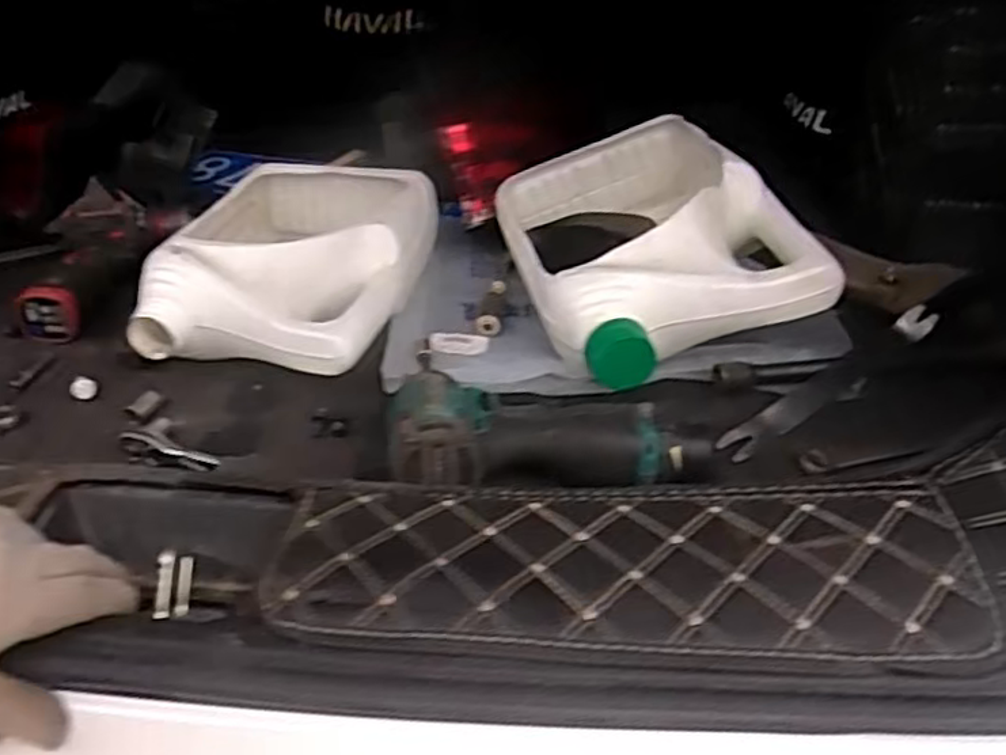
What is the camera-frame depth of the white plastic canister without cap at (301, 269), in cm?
74.9
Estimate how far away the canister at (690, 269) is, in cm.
71.1
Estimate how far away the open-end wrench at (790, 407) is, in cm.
60.5
